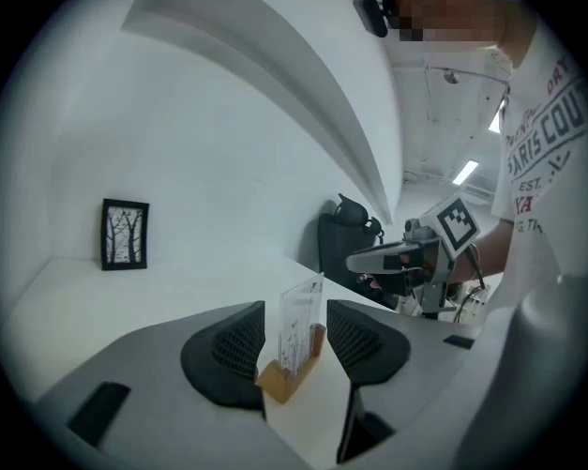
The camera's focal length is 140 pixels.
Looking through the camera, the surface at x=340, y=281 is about 904 mm away.
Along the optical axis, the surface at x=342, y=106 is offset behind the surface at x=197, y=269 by 99 mm.
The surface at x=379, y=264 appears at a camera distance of 175 mm.
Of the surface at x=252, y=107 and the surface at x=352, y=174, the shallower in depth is the surface at x=252, y=107.
